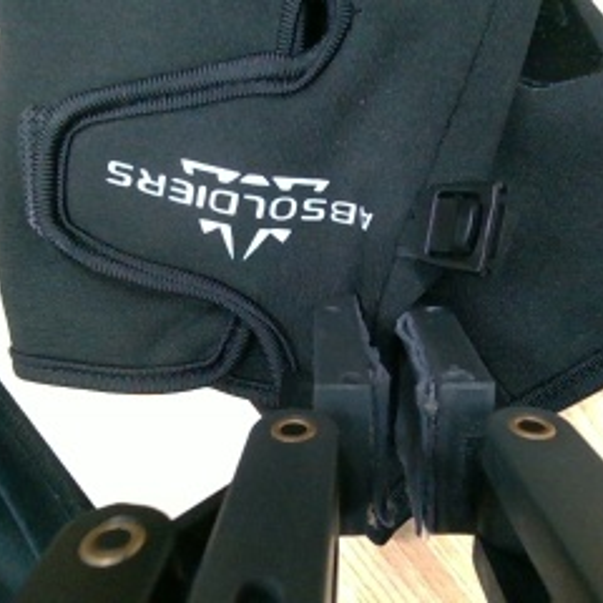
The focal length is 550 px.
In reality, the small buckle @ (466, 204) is 1.1 centimetres wide.
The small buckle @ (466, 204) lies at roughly 7.9 centimetres from the camera.
